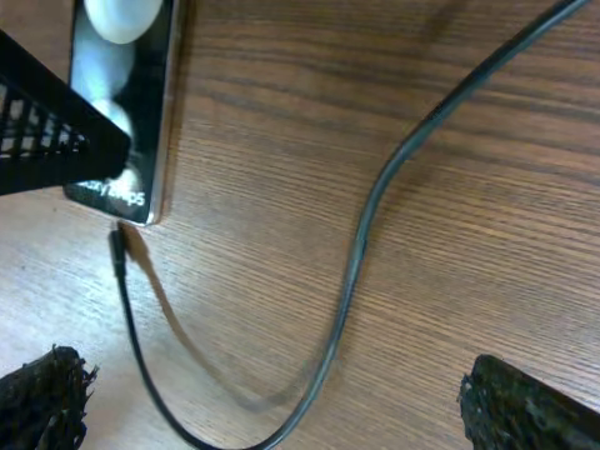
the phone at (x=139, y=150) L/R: Left.
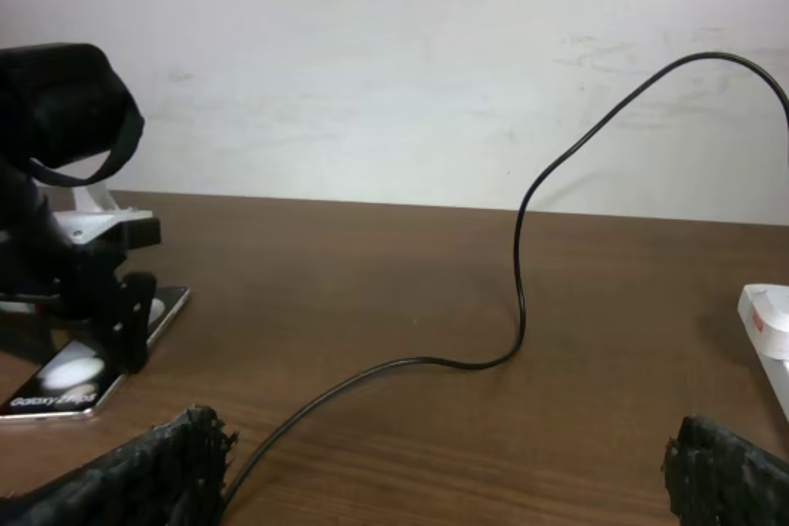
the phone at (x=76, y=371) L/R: Left.
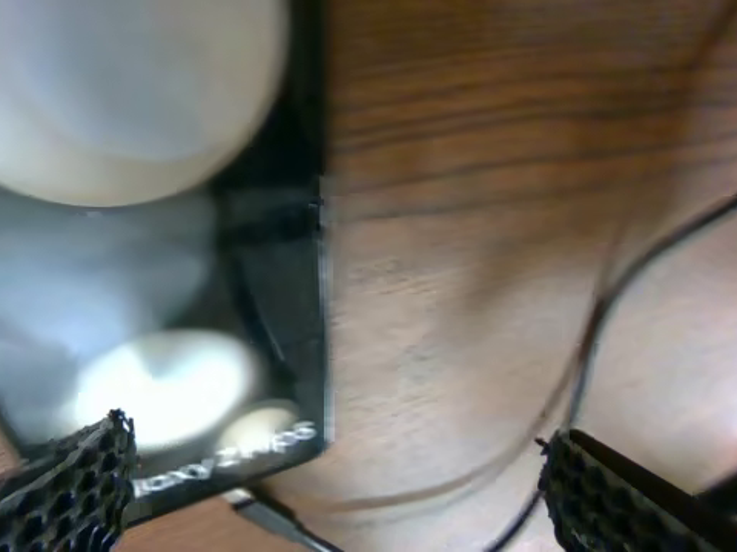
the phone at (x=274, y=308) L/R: Left.
